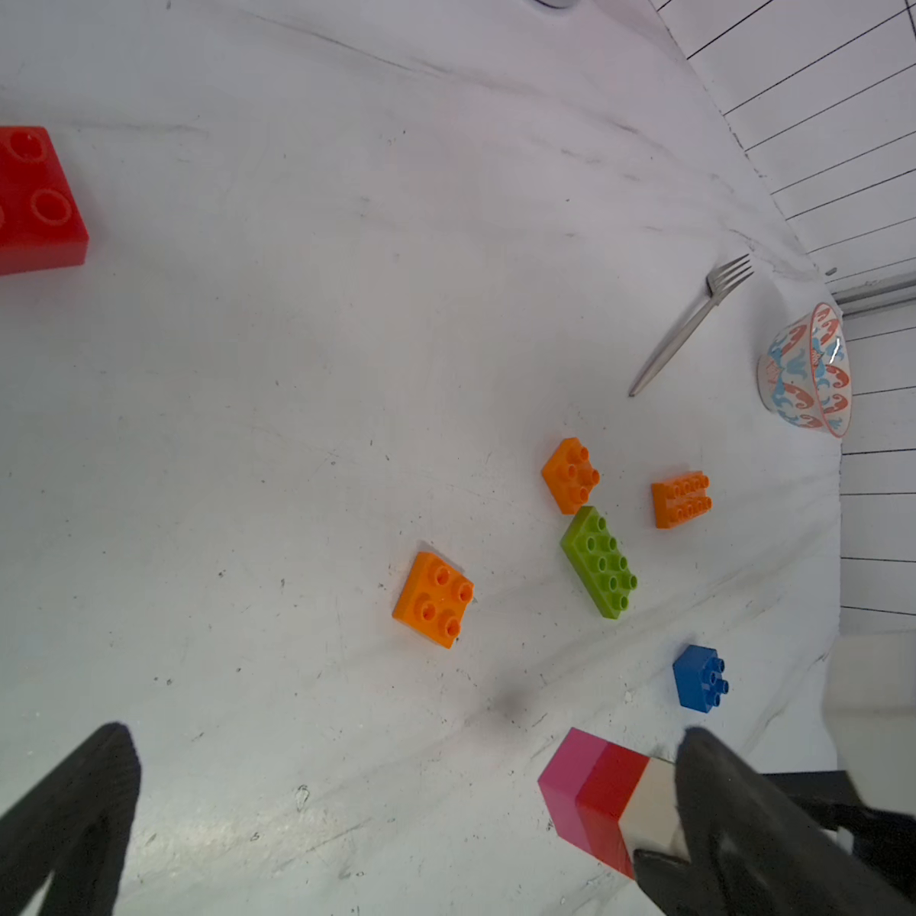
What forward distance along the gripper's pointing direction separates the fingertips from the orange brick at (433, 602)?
Around 11.6 centimetres forward.
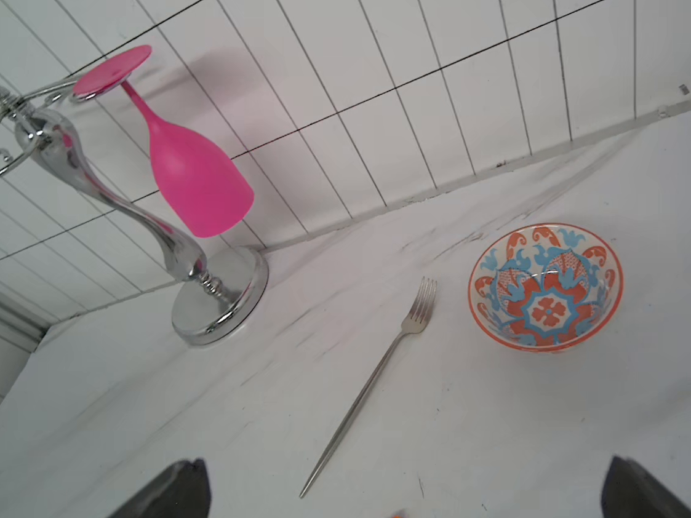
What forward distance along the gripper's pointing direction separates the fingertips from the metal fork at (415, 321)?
Around 29.9 centimetres forward.
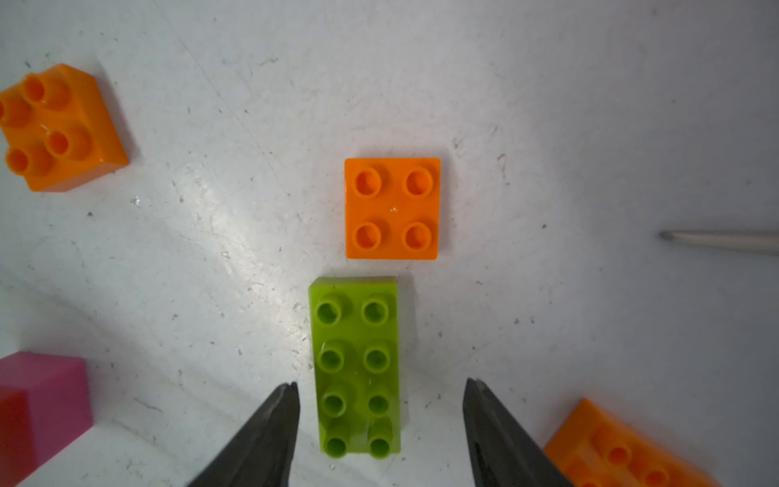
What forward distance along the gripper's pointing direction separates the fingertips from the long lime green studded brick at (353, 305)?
Around 1.5 centimetres forward.
